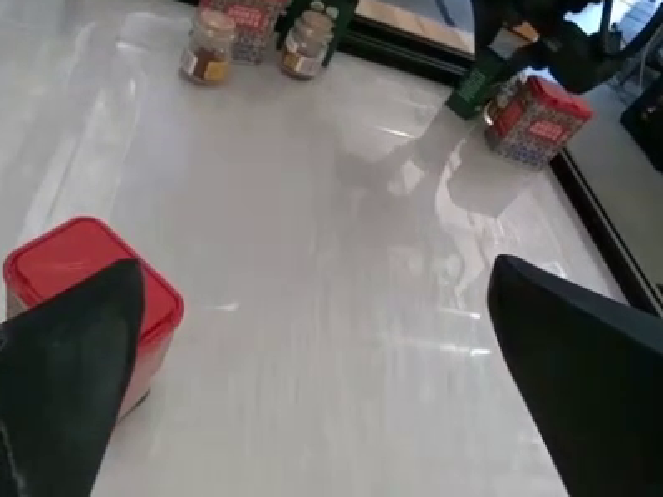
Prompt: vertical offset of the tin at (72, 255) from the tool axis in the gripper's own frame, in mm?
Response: Go 44 millimetres down.

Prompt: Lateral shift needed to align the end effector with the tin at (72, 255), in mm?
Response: That's 95 millimetres left.

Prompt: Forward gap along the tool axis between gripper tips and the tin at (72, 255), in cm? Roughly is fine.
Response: About 10 centimetres.

